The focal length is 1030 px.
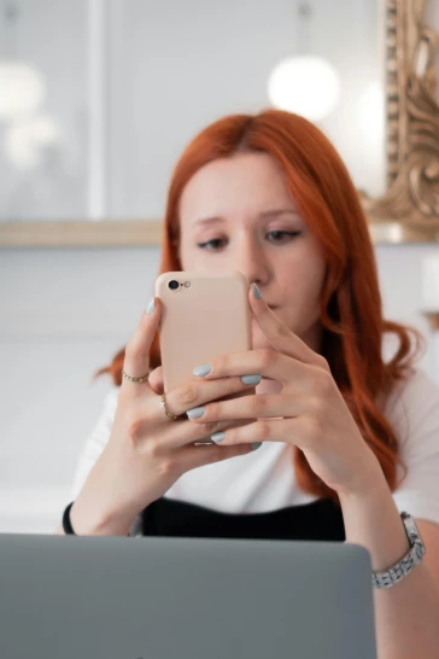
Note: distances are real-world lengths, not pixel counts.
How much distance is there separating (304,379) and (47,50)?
1464 millimetres

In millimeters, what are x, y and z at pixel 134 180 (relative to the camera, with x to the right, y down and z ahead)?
(-182, -318, 2232)

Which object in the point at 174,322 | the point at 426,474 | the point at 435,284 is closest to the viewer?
the point at 174,322

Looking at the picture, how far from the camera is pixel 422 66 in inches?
85.1

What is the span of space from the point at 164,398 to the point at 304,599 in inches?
15.3

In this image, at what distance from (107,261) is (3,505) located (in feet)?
1.87

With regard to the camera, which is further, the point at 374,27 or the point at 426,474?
the point at 374,27

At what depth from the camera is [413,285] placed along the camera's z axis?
7.22 feet

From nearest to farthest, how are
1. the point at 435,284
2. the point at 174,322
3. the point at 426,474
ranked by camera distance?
1. the point at 174,322
2. the point at 426,474
3. the point at 435,284

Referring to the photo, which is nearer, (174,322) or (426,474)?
(174,322)

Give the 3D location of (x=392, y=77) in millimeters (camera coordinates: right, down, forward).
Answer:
(363, -526, 2176)

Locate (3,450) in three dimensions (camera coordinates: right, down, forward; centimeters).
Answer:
(-48, 27, 228)

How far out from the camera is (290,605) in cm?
67

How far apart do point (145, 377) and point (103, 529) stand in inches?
9.0

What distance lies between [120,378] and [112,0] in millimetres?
1019

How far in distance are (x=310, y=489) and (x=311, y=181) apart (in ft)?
1.39

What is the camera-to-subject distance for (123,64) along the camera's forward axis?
2230mm

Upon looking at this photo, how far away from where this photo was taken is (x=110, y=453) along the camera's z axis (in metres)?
1.11

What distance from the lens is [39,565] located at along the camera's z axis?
2.33 ft

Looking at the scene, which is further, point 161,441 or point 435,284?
point 435,284

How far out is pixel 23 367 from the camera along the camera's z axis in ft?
7.47

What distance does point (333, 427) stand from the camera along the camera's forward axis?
1.02m

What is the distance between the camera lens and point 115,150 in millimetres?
2235
